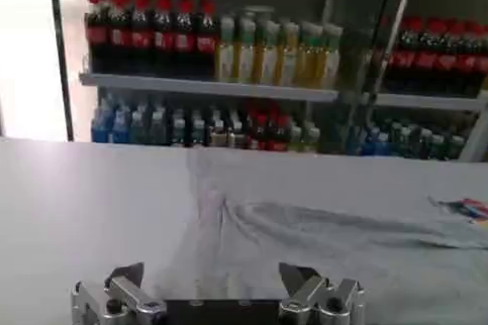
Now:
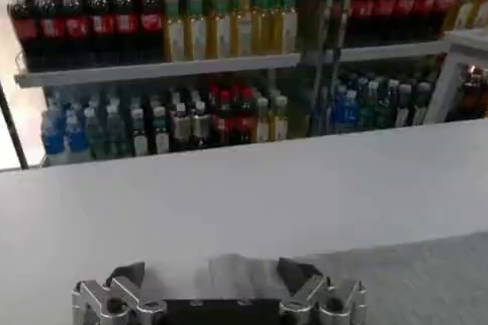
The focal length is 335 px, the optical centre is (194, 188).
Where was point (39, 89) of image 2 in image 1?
[95, 89]
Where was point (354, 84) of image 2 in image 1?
[387, 128]
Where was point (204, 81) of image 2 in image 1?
[244, 104]
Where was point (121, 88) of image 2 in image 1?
[167, 99]
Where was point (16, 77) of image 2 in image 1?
[80, 75]
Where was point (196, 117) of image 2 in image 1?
[232, 135]
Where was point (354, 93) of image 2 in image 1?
[386, 136]
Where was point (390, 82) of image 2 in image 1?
[423, 131]
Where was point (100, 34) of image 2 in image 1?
[159, 48]
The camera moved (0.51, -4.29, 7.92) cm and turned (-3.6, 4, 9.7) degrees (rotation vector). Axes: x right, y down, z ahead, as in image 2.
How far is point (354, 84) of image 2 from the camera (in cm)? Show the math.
Match in image 1: (387, 128)
Lens distortion: small
Corrected for the turn = (387, 128) rotated by (3.6, -4, -9.7) degrees = (346, 79)
Shift in x = 346 - 354 = -8 px, too small to triangulate
Estimated depth ≈ 125.2 cm
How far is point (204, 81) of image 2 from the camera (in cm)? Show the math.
Match in image 1: (244, 104)
Lens distortion: small
Corrected for the turn = (244, 104) rotated by (3.6, -4, -9.7) degrees = (204, 77)
Shift in y = 77 - 81 = -4 px, too small to triangulate
Estimated depth ≈ 126.9 cm
